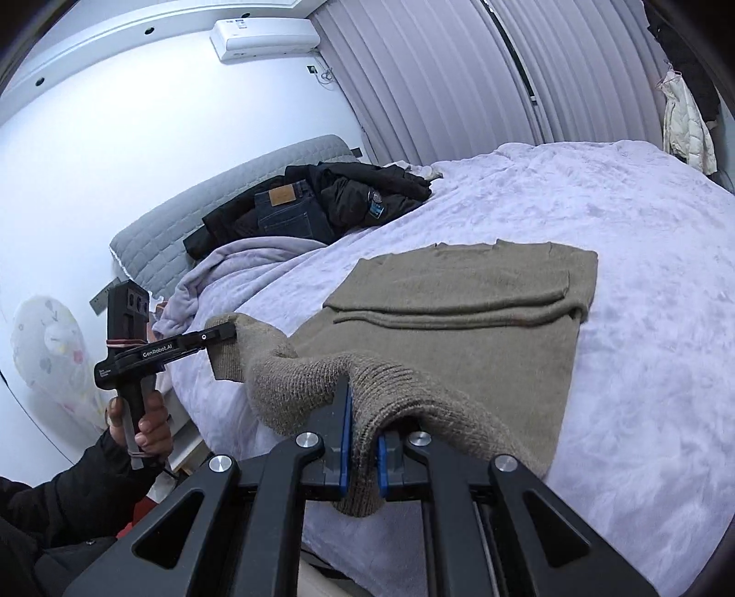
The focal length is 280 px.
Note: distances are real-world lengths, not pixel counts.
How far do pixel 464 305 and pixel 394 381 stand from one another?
0.853 feet

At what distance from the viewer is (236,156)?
1382 mm

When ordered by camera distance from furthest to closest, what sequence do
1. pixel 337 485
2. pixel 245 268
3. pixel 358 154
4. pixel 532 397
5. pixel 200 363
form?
pixel 358 154, pixel 245 268, pixel 200 363, pixel 532 397, pixel 337 485

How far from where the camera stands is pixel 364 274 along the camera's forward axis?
1.801 feet

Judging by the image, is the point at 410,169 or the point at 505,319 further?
the point at 410,169

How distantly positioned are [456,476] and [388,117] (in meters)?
2.470

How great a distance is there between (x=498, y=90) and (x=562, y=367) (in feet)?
6.465

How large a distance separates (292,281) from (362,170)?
439mm

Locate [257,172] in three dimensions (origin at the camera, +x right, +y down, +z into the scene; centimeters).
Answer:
(-56.3, -77.8, 134.4)

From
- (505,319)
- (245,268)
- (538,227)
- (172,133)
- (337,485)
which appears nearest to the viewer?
(337,485)

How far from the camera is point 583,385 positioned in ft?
0.576

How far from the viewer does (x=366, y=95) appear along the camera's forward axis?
1.854 m

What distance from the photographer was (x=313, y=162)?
5.153 ft

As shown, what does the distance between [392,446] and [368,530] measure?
0.156 m

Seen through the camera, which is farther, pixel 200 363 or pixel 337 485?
pixel 200 363

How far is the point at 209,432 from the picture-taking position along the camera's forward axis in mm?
386

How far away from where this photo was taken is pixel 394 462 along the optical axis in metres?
0.072

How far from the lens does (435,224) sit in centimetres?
65.4

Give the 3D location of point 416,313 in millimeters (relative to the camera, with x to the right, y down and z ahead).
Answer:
(75, 0, 372)

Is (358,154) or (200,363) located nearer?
(200,363)

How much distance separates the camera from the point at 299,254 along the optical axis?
91.3 cm

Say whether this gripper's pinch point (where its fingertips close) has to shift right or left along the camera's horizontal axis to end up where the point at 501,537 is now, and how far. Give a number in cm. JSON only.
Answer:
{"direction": "right", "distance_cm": 3.3}

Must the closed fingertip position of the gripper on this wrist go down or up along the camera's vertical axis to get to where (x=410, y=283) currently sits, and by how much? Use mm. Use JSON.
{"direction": "up", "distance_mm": 85}

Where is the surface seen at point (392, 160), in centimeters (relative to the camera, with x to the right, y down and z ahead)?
(28.2, -131.7, 217.3)

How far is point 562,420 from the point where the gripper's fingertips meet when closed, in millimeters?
164

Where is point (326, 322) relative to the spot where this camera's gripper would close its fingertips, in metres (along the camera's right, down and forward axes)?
(-0.057, -0.022, 0.339)

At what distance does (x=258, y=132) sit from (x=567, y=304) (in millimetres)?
1907
